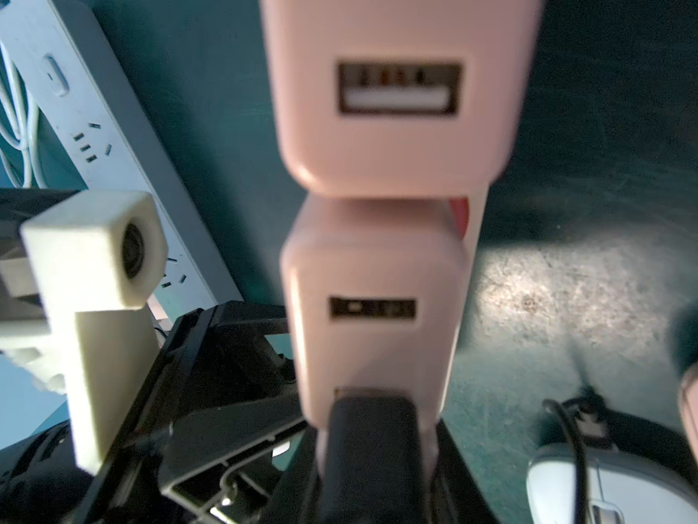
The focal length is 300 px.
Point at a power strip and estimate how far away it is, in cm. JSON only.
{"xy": [51, 35], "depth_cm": 16.4}
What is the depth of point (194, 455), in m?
0.099
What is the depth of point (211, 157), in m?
0.181
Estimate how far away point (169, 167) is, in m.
0.202
